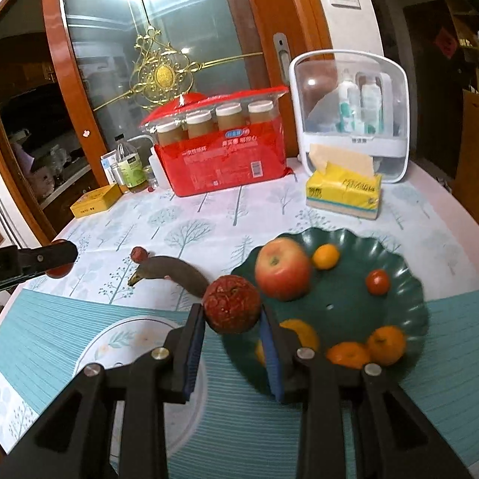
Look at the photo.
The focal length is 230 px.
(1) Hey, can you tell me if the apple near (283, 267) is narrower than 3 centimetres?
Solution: no
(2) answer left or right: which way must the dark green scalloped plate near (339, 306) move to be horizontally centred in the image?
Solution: left
